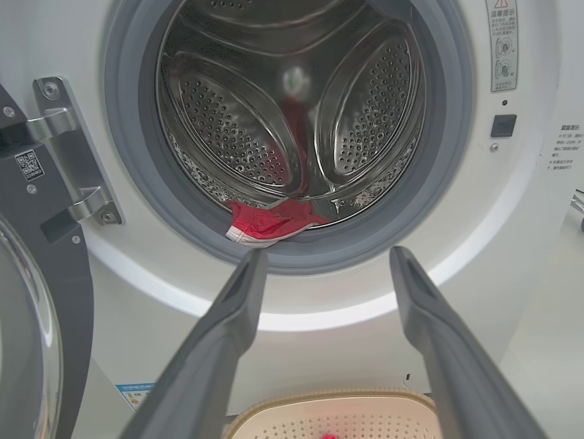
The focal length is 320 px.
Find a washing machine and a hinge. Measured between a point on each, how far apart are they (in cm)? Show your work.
Washing machine: at (135, 100), depth: about 25.3 cm
Hinge: at (56, 129), depth: about 23.9 cm
Difference across the image: about 6.1 cm
Depth difference = 25.3 - 23.9 = 1.4 cm
Total distance = sqrt(difference across the image^2 + depth difference^2) = sqrt(6.1^2 + 1.4^2) = 6.3 cm
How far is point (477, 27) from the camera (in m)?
0.243
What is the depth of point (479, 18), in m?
0.240
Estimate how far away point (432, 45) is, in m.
0.250
